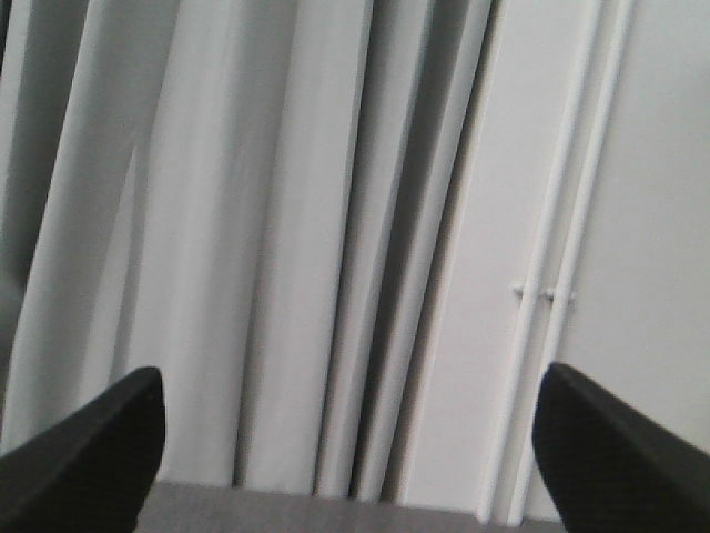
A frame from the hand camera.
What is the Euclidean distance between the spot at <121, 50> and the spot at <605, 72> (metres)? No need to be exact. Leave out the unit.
0.63
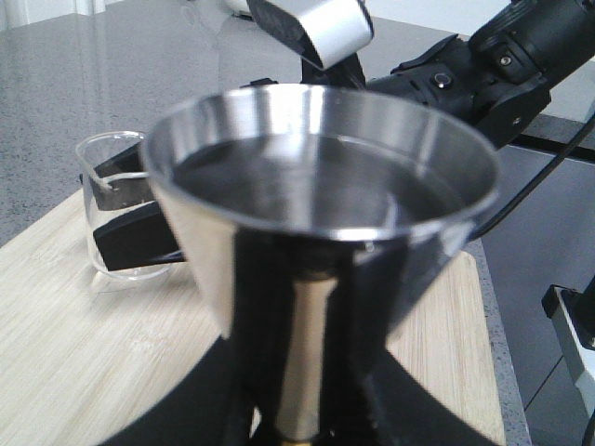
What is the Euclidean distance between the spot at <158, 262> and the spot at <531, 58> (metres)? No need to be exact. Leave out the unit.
0.23
